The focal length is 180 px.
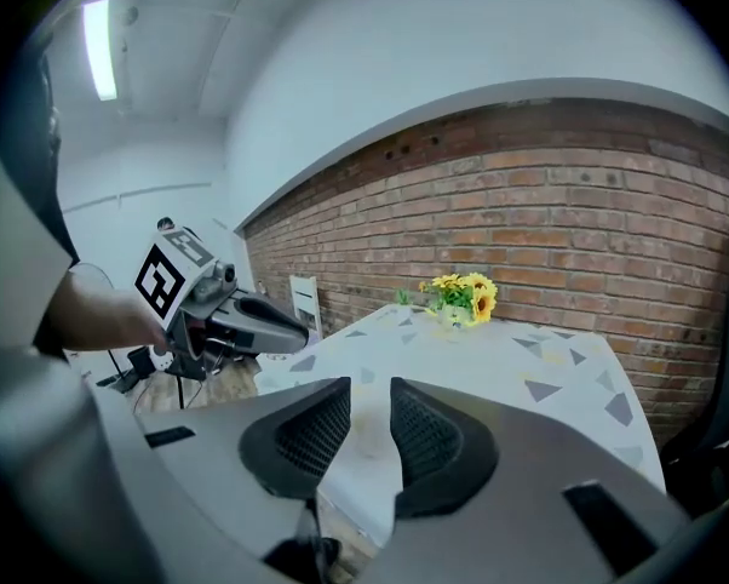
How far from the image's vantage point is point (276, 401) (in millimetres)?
73

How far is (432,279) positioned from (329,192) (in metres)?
0.707

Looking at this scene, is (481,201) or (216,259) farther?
(481,201)

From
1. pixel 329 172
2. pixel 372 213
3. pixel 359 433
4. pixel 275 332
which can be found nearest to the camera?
pixel 275 332

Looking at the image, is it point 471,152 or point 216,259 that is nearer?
point 216,259

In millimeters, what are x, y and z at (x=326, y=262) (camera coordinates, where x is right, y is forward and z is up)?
(-228, 1077, 177)

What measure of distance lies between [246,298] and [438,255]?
598 mm

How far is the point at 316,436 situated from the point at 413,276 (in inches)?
26.98

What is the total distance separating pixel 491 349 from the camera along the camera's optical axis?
39.4 centimetres

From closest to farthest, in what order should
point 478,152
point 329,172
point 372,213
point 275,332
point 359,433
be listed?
point 275,332 < point 359,433 < point 478,152 < point 372,213 < point 329,172

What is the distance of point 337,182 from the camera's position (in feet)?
2.802

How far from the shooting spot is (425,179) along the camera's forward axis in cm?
57.0

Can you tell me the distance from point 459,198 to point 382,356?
54.4 centimetres

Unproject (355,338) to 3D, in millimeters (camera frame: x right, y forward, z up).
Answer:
(-28, 548, -142)

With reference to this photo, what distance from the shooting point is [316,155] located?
70.5 centimetres

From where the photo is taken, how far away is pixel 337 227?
936 millimetres

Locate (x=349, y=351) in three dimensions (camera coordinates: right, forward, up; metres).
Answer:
(-0.042, 0.482, -0.162)

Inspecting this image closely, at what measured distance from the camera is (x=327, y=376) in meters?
0.389

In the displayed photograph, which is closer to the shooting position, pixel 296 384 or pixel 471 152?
pixel 296 384

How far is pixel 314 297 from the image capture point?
1.107 m

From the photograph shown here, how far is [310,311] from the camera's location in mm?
1183

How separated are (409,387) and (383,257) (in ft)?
2.392

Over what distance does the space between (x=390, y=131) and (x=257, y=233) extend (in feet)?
5.956
